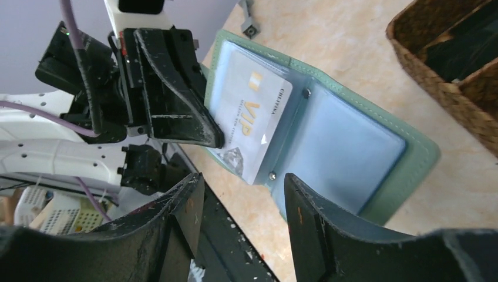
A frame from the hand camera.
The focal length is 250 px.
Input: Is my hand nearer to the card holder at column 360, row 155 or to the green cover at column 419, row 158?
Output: The card holder
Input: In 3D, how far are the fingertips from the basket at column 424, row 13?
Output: 0.290 m
